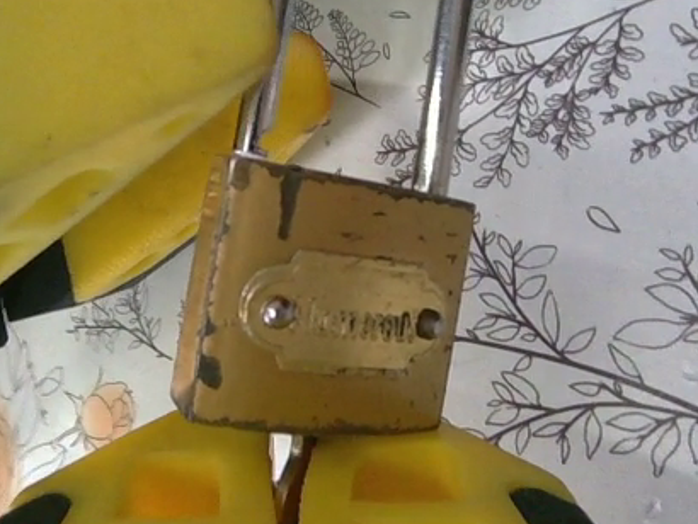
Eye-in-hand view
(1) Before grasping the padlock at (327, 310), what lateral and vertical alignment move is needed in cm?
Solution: 0.3 right and 3.0 up
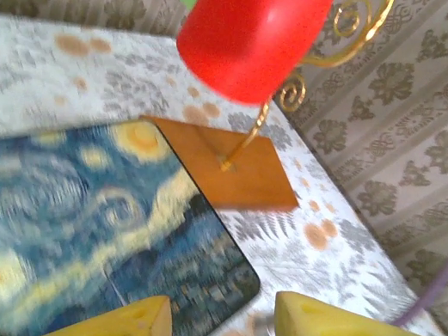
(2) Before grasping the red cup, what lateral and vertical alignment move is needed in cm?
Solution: 2.1 right and 6.8 up
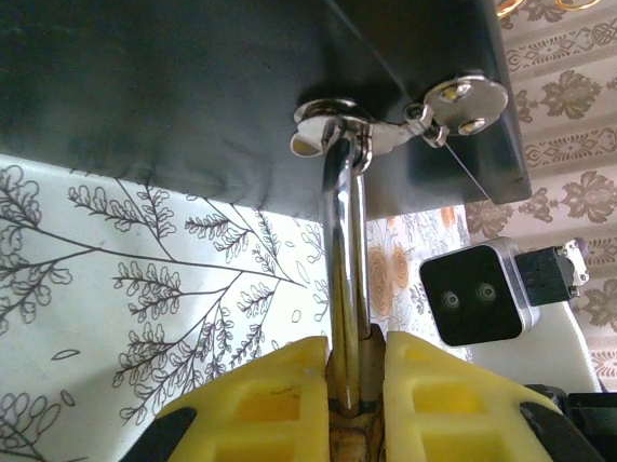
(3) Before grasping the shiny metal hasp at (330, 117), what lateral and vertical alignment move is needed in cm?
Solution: 0.5 left and 5.5 up
